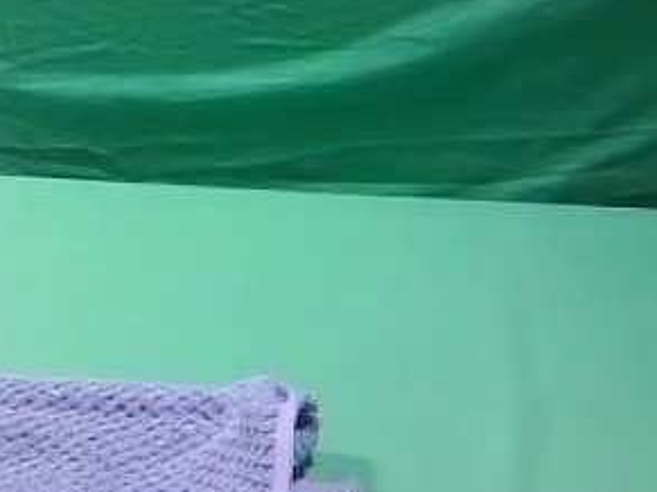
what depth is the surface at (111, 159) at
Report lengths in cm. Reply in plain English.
Roughly 94.9 centimetres.

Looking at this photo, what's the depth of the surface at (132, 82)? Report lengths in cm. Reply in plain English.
Approximately 92.2 centimetres.

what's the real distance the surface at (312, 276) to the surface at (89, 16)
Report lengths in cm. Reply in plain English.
That's roughly 27.5 centimetres.

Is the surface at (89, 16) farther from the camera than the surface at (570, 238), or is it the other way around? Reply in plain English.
The surface at (89, 16) is deeper.

